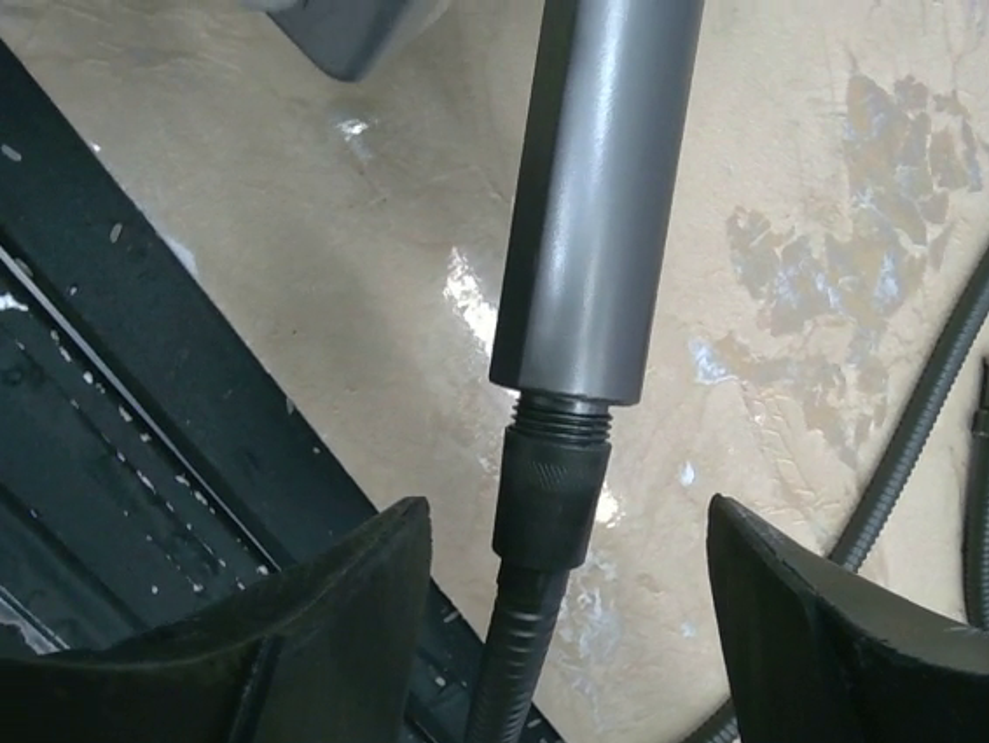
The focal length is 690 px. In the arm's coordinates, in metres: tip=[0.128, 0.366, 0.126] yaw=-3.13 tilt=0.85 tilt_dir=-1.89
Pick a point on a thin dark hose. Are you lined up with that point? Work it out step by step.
Thin dark hose: at (988, 450)
Where the gripper would land if lowered straight down: (566, 512)
Gap right in the image ≈ 0.264 m
Gap up in the image ≈ -0.009 m (as if seen from straight overhead; perspective puts the point's pixel above the landing spot)
Image right, in the arm's axes = (cos(yaw), sin(yaw)) = (cos(-3.13), sin(-3.13)) = (-1.000, -0.012)
Image up, in the arm's axes = (-sin(yaw), cos(yaw)) = (0.012, -1.000)
Move = gap right * image right + gap up * image up = 0.264 * (-1.000, -0.012) + (-0.009) * (0.012, -1.000) = (-0.264, 0.006) m
Target = tip + move = (0.128, 0.366) + (-0.264, 0.006) = (-0.136, 0.372) m
Length of the move = sqrt((-0.264)^2 + 0.006^2) = 0.264 m
Lined up (within 0.02 m)? 0.264 >= 0.02, so no
